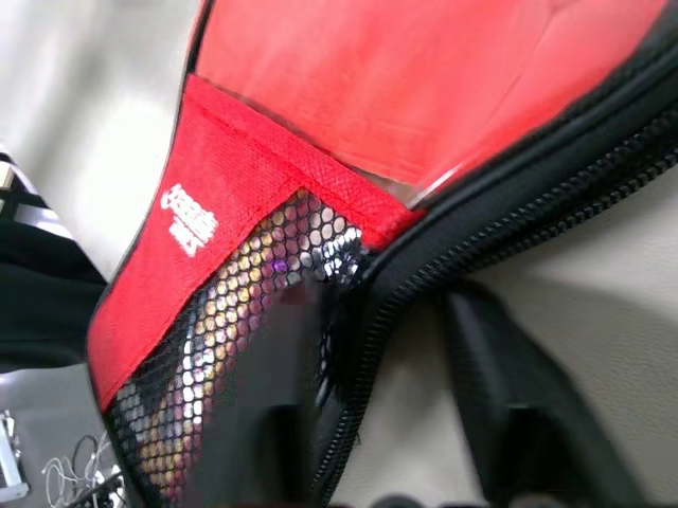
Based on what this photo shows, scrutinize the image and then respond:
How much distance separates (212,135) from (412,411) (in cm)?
10.1

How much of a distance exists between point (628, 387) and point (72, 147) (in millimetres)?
307

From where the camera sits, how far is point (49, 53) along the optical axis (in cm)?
30.9

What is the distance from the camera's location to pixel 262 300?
111 mm

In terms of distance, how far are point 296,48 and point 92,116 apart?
18.9cm

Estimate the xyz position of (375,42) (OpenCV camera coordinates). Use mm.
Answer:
(11, -56, 109)

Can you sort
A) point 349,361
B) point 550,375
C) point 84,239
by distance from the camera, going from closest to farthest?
point 550,375 → point 349,361 → point 84,239

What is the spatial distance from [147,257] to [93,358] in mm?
48

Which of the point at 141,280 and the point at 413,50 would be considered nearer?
the point at 413,50

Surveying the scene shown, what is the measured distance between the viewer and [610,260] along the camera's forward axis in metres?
0.085

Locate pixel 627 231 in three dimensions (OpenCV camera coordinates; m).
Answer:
(0.059, -0.005, 0.084)

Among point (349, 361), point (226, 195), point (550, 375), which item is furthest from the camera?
point (226, 195)

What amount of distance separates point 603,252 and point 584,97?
0.034m

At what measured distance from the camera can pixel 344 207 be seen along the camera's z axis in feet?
0.317

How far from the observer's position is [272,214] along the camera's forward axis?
111mm

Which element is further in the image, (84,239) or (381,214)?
(84,239)

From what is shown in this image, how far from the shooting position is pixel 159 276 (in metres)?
0.139

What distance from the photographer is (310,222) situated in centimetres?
10.2

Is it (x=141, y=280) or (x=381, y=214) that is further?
(x=141, y=280)

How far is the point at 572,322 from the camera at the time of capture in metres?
0.087

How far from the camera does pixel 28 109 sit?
318 mm

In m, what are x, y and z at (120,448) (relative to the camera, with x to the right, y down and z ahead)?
(-0.072, 0.064, 0.138)
